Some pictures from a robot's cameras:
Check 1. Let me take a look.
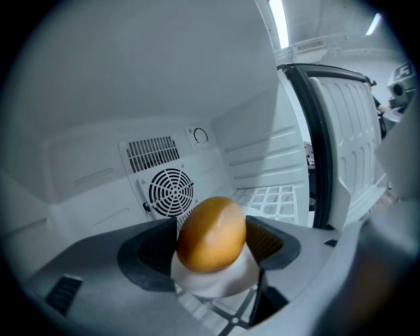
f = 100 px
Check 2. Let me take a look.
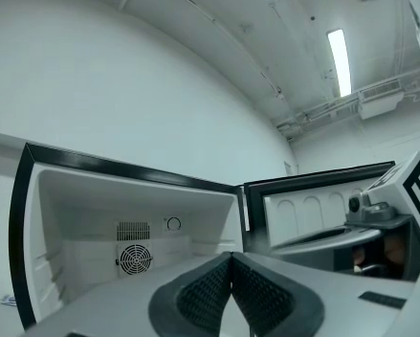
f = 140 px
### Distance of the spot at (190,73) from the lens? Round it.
149cm from the camera.

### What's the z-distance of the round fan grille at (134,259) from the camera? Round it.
The round fan grille at (134,259) sits about 31cm away.

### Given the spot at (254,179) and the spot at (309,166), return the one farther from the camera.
The spot at (309,166) is farther.

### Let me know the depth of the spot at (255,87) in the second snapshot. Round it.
I'd say 217cm.

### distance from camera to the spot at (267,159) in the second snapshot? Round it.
Somewhere near 207cm.

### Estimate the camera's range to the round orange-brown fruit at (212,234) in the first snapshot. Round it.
About 7cm from the camera.

